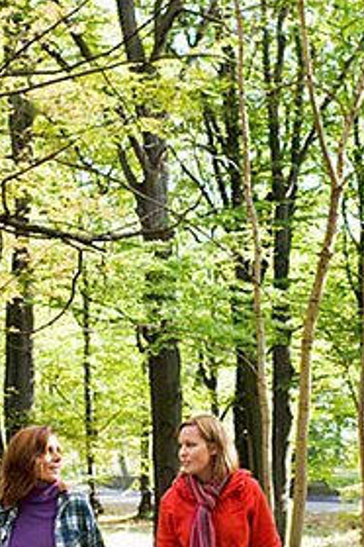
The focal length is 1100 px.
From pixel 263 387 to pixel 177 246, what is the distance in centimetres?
770

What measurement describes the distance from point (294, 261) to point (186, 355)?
3.92 m

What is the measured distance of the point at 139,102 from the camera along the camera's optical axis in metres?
12.1

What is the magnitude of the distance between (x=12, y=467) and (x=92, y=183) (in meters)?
11.5

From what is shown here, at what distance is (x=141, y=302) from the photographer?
14.9m

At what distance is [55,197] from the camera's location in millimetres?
11428

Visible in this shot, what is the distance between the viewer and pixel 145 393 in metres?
27.6

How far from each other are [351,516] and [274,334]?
1316cm

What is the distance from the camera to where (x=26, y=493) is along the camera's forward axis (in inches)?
184

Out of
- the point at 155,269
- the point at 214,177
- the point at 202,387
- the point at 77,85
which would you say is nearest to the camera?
the point at 77,85

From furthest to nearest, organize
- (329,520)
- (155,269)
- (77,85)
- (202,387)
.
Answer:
(329,520) > (202,387) > (155,269) > (77,85)

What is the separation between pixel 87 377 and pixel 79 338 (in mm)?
1325

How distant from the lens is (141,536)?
3400 cm

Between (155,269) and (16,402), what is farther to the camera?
(16,402)

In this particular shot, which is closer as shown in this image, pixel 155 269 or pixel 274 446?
pixel 155 269

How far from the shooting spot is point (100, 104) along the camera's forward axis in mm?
9754

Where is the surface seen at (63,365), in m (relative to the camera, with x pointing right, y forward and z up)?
(-2.90, 26.72, -2.25)

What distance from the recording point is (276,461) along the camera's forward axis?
1940 cm

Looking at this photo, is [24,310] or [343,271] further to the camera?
[343,271]

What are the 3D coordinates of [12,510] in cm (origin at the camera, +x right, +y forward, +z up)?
(-73, 470, -102)

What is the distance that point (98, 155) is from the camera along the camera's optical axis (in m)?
16.3

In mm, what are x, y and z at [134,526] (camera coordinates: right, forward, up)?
(-1620, 36771, -8532)

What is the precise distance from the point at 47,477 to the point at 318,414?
18.6 m
